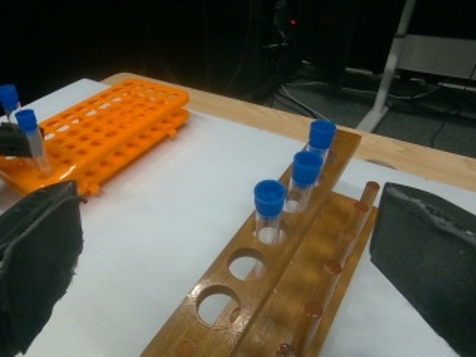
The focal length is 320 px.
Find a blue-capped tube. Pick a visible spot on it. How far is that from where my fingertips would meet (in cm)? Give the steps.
Where the fingertips would meet: pixel (218, 196), depth ≈ 11.2 cm
Blue-capped tube: pixel (308, 159), depth ≈ 18.8 cm
Ahead = object depth − fingertip depth = 18.8 − 11.2 = 7.6 cm
Right of the fingertips ≈ 5.8 cm
Down from the fingertips ≈ -1.7 cm
Straight-line distance = √(ahead² + right² + down²) = √(7.6² + 5.8² + (-1.7)²) = 9.7 cm
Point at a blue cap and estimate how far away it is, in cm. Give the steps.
Position in the image: (268, 189)
Edge pixels: (269, 180), (269, 216)
Span in the image = 216 − 180 = 36 px
Actual span ≈ 1.9 cm
Depth = focal length × actual span ÷ span in the image = 320 × 1.9 ÷ 36 = 16.9 cm
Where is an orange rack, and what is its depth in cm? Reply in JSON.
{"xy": [97, 136], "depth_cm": 37.7}
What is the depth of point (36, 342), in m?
0.244
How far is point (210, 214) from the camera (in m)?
0.332
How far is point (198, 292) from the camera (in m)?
0.171
